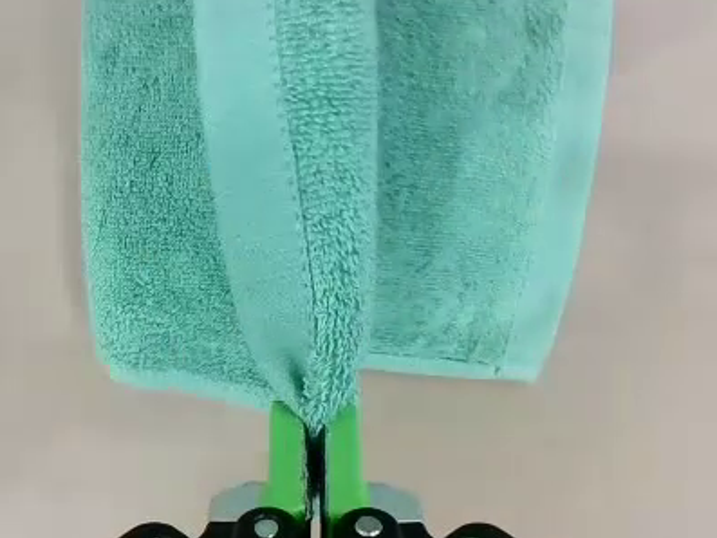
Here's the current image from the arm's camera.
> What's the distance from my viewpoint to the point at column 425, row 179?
approximately 20.2 centimetres
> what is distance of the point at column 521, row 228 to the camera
approximately 22.6 centimetres
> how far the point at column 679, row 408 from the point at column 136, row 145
approximately 23.9 centimetres
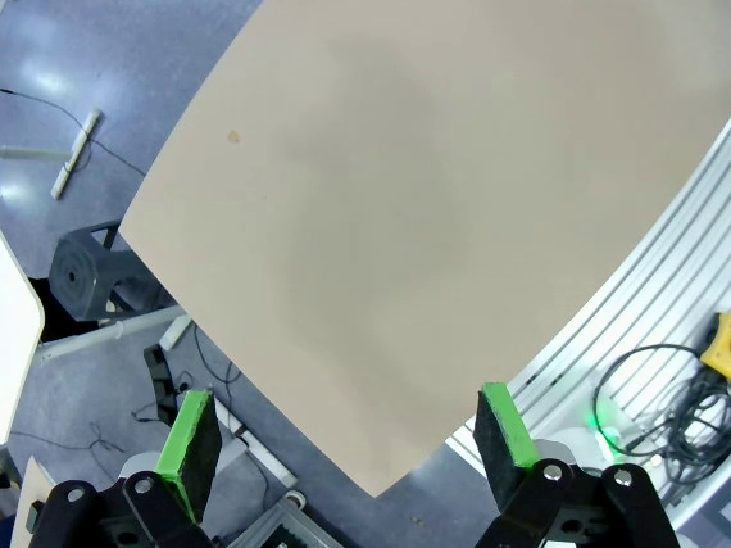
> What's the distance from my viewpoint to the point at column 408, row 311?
approximately 58.2 centimetres
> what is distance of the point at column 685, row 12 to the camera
approximately 42.5 centimetres
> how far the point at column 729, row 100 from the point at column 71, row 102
approximately 248.8 centimetres
